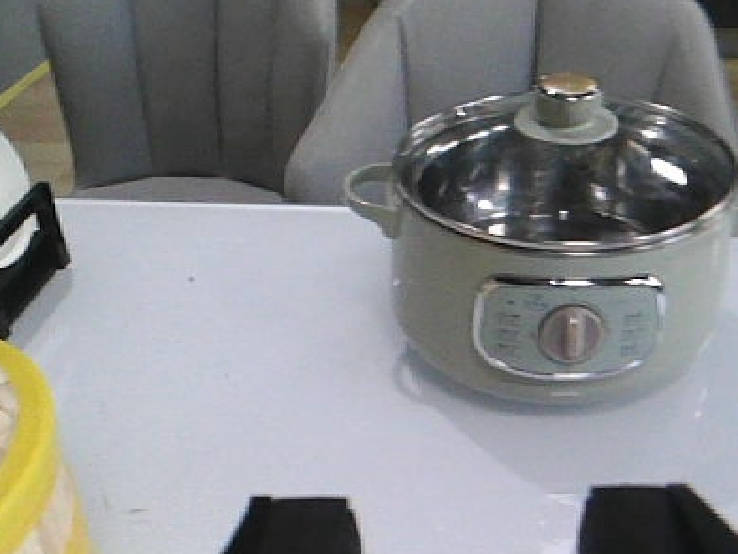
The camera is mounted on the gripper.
Operator: Okay, the spot at pixel <319, 14> versus the spot at pixel <437, 398>: which one's closer to the camera?
Robot: the spot at pixel <437, 398>
Operator: How far off is the spot at pixel <718, 230> from whoever took this picture?
Robot: about 57.9 cm
Operator: What's the range from the camera to the spot at pixel <96, 76>?
Robot: about 151.2 cm
Operator: Looking at this photo, what's the depth of the spot at pixel <230, 97>?
Robot: about 152.5 cm
Operator: Estimate the distance that separates the spot at pixel <319, 14> and the spot at pixel <55, 323>.
Robot: about 72.1 cm
Operator: What's the 3D distance the spot at pixel <718, 230> to the spot at pixel <230, 97>?
Robot: about 107.6 cm
Operator: Distance of the spot at pixel <514, 413> from the lens?
Robot: about 63.7 cm
Operator: Need depth of the spot at pixel <55, 323> from the camera.
Robot: about 76.0 cm
